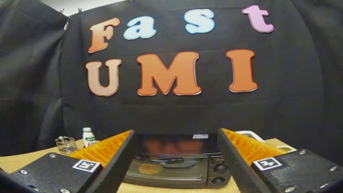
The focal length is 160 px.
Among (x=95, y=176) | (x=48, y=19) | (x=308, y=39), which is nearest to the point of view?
(x=95, y=176)

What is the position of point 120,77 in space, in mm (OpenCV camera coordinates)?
(-359, -146, 1094)

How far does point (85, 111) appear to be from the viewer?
3.892ft

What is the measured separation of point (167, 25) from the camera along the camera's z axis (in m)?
1.01

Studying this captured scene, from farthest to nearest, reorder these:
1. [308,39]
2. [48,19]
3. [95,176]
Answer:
[48,19] > [308,39] > [95,176]

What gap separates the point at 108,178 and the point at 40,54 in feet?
4.96

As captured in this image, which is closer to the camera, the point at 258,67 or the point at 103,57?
the point at 258,67

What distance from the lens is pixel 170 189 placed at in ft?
1.31

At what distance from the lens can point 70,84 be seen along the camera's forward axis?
4.003 ft

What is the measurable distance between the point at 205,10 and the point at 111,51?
756 millimetres

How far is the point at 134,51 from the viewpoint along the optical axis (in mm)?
1063

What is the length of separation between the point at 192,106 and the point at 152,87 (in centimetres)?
29.4

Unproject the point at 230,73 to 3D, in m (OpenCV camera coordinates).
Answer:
(0.354, -0.152, 0.920)

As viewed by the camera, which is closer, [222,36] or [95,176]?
[95,176]

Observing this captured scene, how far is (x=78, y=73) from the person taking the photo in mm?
1196

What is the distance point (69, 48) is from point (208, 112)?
132.3 cm

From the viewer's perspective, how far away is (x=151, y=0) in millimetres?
1039

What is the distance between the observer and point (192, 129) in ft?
3.21

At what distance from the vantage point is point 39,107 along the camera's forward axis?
1.08 m

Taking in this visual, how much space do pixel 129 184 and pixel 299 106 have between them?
1050 millimetres

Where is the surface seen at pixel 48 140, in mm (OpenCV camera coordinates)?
(-1079, 496, 1095)

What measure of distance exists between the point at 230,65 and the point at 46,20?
1599mm

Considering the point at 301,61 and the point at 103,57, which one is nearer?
the point at 301,61
